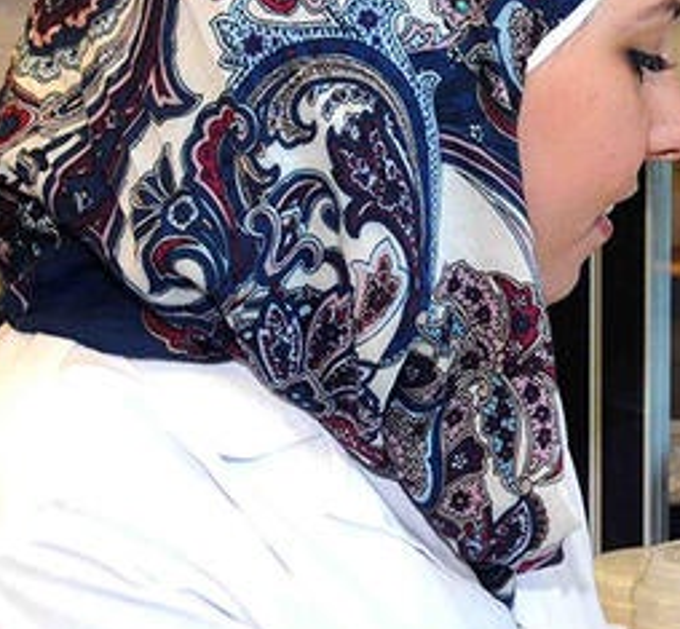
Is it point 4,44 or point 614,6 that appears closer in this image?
point 614,6

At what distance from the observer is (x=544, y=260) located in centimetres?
96

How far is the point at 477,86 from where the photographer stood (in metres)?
0.84

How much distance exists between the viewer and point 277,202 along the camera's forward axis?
0.79m

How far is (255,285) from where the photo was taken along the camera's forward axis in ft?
2.63

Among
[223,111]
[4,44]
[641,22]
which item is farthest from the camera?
[4,44]

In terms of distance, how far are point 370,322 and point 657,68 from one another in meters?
0.24

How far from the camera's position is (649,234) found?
1.82 meters

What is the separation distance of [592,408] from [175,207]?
1.10m

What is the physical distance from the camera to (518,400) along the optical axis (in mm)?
894

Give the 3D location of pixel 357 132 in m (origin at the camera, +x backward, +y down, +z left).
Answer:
(-0.79, -0.07, -0.01)

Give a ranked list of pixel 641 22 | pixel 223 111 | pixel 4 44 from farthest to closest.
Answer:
pixel 4 44 > pixel 641 22 > pixel 223 111

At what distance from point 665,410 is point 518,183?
1.10m

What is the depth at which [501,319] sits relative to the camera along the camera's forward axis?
2.84ft

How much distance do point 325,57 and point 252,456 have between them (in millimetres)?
181

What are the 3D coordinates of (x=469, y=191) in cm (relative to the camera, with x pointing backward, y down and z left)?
(-84, -5, -6)

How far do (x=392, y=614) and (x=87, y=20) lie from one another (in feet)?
0.96

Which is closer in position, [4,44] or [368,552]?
[368,552]

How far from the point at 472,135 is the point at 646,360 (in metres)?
1.03

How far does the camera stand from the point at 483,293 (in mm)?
852

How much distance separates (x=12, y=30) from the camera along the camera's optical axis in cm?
184

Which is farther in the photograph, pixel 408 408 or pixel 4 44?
pixel 4 44

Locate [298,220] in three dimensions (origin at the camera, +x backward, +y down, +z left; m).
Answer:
(-0.79, -0.04, 0.02)
